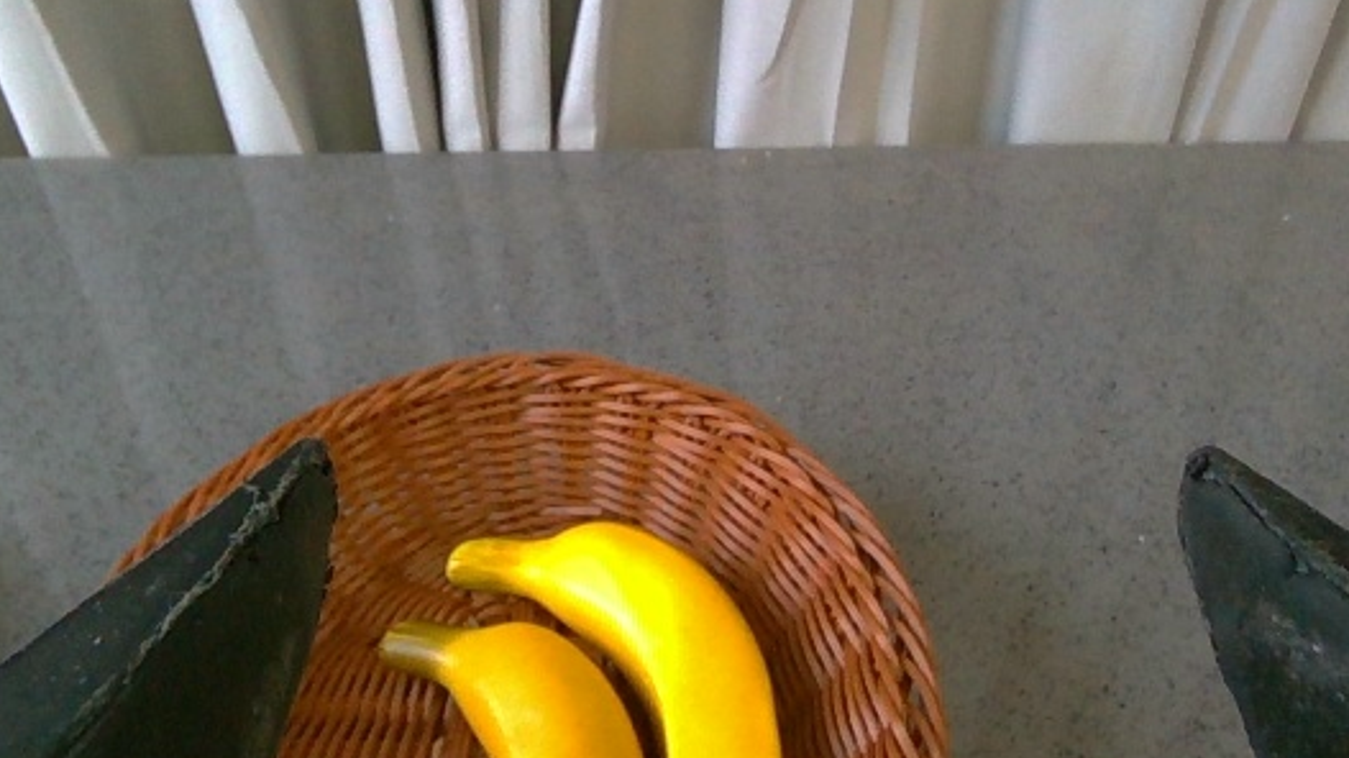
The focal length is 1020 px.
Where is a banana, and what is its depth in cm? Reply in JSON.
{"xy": [546, 713], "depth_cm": 27.8}
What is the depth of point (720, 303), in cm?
51.5
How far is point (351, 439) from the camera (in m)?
0.35
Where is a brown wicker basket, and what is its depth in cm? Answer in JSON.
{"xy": [454, 451], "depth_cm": 37.0}
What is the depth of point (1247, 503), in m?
0.09
